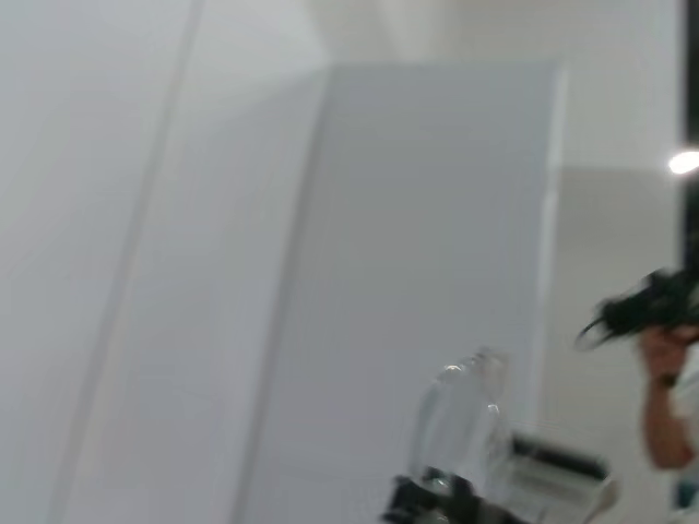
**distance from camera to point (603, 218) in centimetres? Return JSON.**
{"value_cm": 201.9}

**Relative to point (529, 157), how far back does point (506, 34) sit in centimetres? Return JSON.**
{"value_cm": 133.6}

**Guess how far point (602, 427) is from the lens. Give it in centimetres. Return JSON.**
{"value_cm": 178.9}

